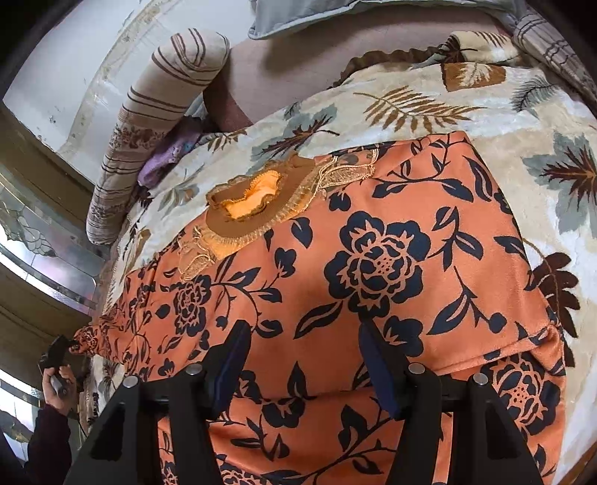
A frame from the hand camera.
The orange dress located at [373, 261] and the leaf-print blanket located at [410, 108]: distance? Reply in plain English. Straight-line distance, the orange dress located at [373, 261] to the leaf-print blanket located at [410, 108]: 22.4 centimeters.
Pixel [355, 242] and pixel [149, 99]: distance? Tell me briefly. Straight-line distance, pixel [355, 242] to pixel [149, 99]: 43.5 centimeters.
Pixel [400, 422] and pixel [409, 340]: distance? Tell me briefly. Straight-line distance, pixel [400, 422] to pixel [409, 340]: 4.9 centimeters.
Pixel [414, 112] and pixel [374, 340]: distance? Tell me briefly. Straight-line distance, pixel [414, 112] to pixel [374, 340]: 27.0 centimeters.
How far away from the viewer does the orange dress located at [373, 261] sit? Use a full sentence. Seen from the camera, the orange dress located at [373, 261] lies at a depth of 15.0 centimeters.
What's the camera depth reading for pixel [355, 242]? Use a full sentence. The camera sees pixel [355, 242] at a depth of 16.0 centimeters.
Estimate depth: pixel [149, 99]. Use a full sentence. From the viewpoint of this photo, pixel [149, 99] is 26.5 centimeters away.
Could you estimate how far pixel [374, 340] is from the camera? Use a full sentence. The estimated depth of pixel [374, 340] from the camera is 8.8 centimeters.
